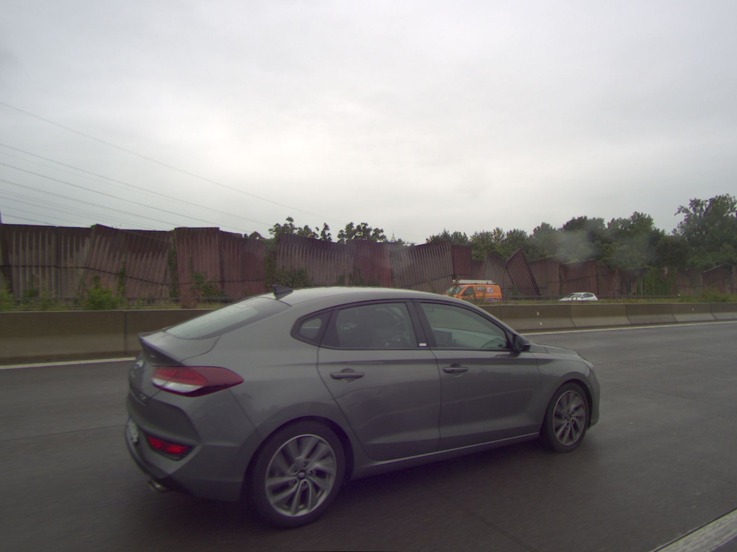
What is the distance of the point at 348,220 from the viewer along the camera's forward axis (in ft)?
143

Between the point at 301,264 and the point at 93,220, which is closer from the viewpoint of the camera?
the point at 93,220

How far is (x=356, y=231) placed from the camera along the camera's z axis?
143 ft

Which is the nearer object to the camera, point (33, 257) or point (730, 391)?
point (730, 391)

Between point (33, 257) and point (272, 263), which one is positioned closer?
point (33, 257)

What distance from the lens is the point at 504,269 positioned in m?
46.0

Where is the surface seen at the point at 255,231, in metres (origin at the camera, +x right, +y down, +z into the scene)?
(-10.03, -3.84, 39.73)

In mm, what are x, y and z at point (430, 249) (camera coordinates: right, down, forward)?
(5480, -2309, 40577)

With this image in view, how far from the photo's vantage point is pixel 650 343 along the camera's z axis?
11.4m

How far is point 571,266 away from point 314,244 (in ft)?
104

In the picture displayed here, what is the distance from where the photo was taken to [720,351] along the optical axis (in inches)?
409

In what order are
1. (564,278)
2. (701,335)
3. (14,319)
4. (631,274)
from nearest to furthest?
1. (14,319)
2. (701,335)
3. (564,278)
4. (631,274)

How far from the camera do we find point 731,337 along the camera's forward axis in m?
13.2

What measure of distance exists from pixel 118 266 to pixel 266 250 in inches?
383

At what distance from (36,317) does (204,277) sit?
2248cm

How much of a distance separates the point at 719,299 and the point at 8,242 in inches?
1465

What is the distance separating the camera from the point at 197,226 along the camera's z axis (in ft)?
97.4

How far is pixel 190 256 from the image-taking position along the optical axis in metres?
29.3

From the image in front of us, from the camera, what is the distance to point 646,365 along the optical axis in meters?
8.48

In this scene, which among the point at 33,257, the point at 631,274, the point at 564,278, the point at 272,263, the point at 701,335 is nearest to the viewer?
the point at 701,335

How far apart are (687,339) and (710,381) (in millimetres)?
5934

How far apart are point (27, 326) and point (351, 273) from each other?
28743mm

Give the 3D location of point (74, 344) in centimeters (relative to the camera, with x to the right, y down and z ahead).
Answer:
(-223, 50, 333)
